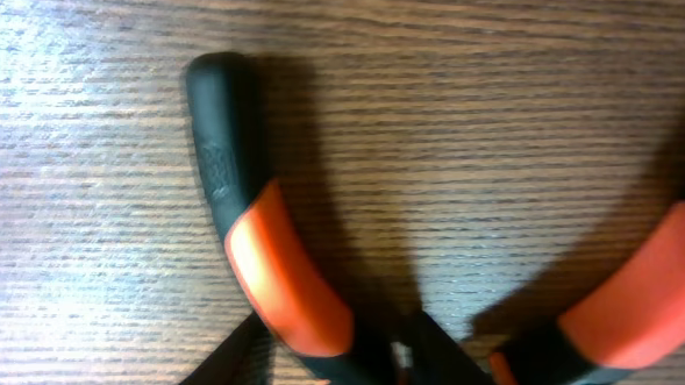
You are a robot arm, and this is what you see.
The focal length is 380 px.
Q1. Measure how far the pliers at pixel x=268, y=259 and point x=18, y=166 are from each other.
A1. 60 mm

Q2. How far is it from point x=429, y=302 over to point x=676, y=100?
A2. 68 mm

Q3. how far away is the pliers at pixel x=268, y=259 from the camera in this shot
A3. 70 mm

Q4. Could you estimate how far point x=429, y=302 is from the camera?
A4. 94 mm

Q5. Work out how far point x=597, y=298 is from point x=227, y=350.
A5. 83 mm

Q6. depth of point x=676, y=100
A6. 78 mm

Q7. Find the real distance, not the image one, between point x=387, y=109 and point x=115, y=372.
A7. 99 mm

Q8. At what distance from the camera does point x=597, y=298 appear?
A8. 88 mm

